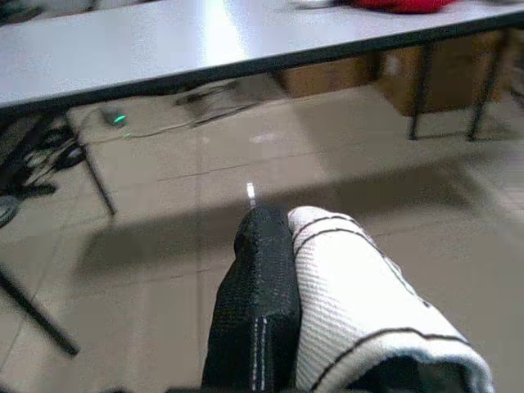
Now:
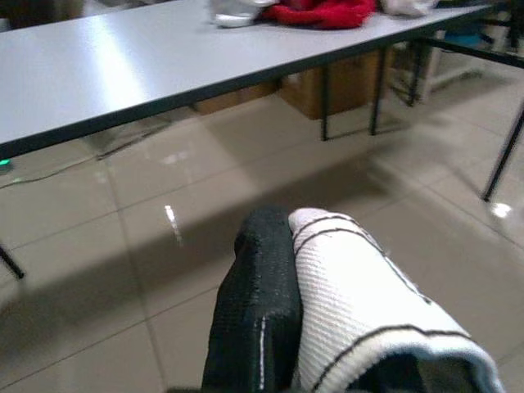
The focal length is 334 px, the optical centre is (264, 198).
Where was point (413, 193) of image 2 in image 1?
[501, 211]
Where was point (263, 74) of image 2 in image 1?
[317, 52]
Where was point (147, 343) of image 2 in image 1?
[195, 292]
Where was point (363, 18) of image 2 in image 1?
[446, 3]
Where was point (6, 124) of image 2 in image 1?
[96, 75]
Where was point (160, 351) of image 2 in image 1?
[204, 302]
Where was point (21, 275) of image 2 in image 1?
[113, 212]
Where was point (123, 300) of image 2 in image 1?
[184, 251]
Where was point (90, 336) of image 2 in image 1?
[152, 274]
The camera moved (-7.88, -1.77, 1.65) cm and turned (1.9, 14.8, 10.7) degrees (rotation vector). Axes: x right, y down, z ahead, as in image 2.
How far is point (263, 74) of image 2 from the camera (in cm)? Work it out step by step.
Same point in image 1: (317, 52)
Lens distortion: small
With the camera's turn undone = (317, 52) rotated by (-1.9, -14.8, -10.7) degrees = (204, 65)
Parallax in x = 204 - 263 = -59 px
Pixels from centre = 204 - 264 = -60 px
Depth = (focal length · move right - pixels from centre · move ahead) / parallax = (334 · (-7.88) - (-60) · 1.65) / (-59) = (-2631.92 - (-99)) / (-59) = -2532.92 / (-59) = 42.9 cm
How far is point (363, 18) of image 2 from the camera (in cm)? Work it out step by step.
Same point in image 1: (446, 3)
Lens distortion: small
With the camera's turn undone = (446, 3) rotated by (-1.9, -14.8, -10.7) degrees = (311, 13)
Parallax in x = 311 - 363 = -52 px
Pixels from centre = 311 - 264 = 47 px
Depth = (focal length · move right - pixels from centre · move ahead) / parallax = (334 · (-7.88) - 47 · 1.65) / (-52) = (-2631.92 - 77.55) / (-52) = -2709.47 / (-52) = 52.1 cm
